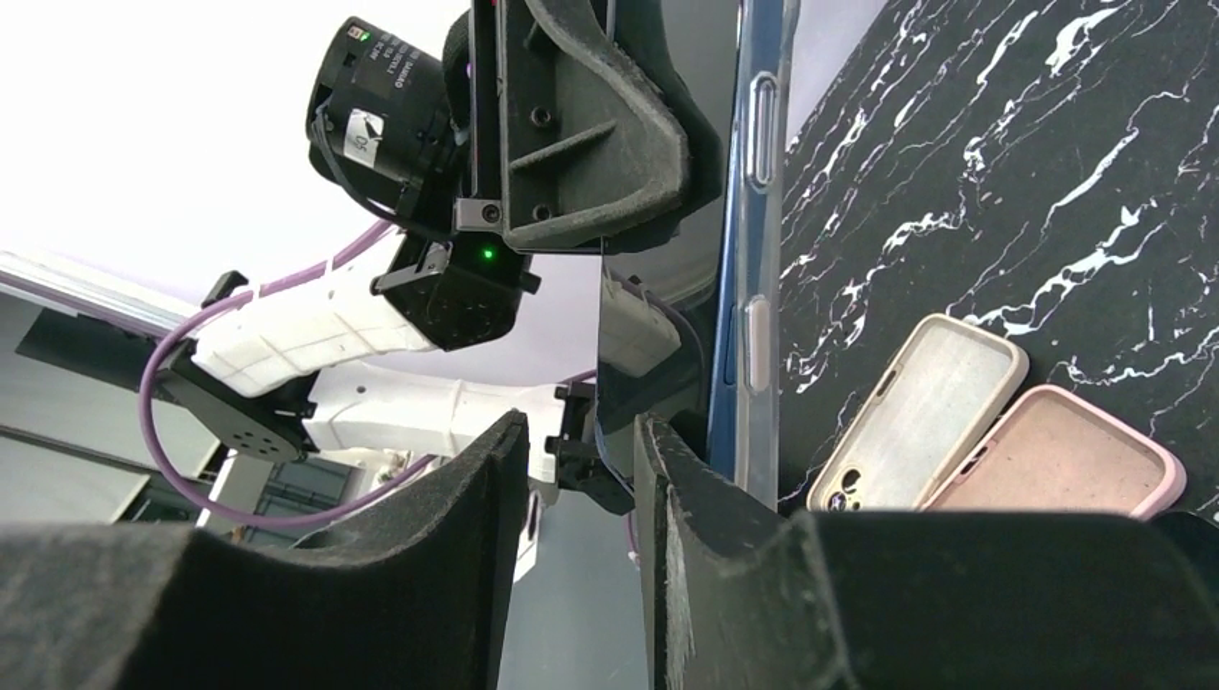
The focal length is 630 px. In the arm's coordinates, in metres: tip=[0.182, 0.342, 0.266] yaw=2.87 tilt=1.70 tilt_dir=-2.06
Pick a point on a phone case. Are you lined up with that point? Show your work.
Phone case: pixel (953, 373)
Where the gripper would land, going straight down: (1171, 676)
Error right in the image ≈ 0.005 m, after correcting for the viewing angle (in raw pixels, the point is left of the landing spot)
Error up in the image ≈ 0.171 m
Image right, in the arm's axes = (cos(yaw), sin(yaw)) = (cos(2.87), sin(2.87)) = (-0.963, 0.268)
Image up, in the arm's axes = (-sin(yaw), cos(yaw)) = (-0.268, -0.963)
Move = error right × image right + error up × image up = 0.005 × (-0.963, 0.268) + 0.171 × (-0.268, -0.963) = (-0.051, -0.163) m
Target = tip + move = (0.182, 0.342) + (-0.051, -0.163) = (0.131, 0.179) m
Length of the move = √((-0.051)² + (-0.163)²) = 0.171 m
Lined up (within 0.02 m)? 0.171 ≥ 0.02, so no
